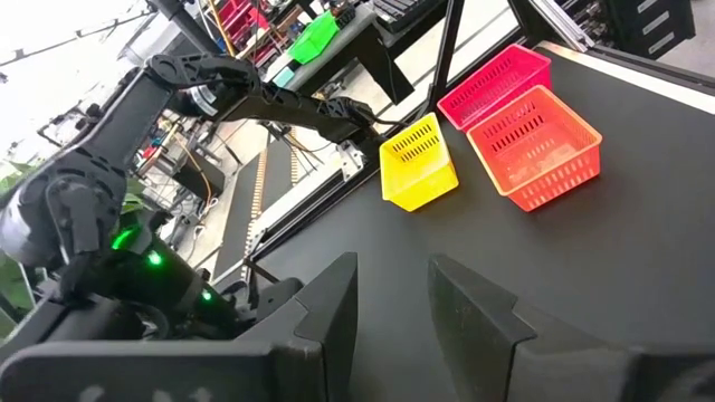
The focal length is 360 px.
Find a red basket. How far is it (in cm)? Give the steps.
Location: (515, 72)
Edges: (443, 111), (547, 58)
Size in the image = √((547 − 443)² + (111 − 58)²) = 117 px
True size ≈ 17.4 cm
Depth = focal length × true size ÷ size in the image = 360 × 17.4 ÷ 117 = 53.5 cm
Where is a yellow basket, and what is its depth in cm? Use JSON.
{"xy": [410, 188], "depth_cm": 53.6}
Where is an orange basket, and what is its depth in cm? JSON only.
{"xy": [534, 143], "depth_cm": 48.8}
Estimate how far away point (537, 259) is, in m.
0.38
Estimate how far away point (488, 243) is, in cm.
43.6
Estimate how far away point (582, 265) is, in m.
0.34
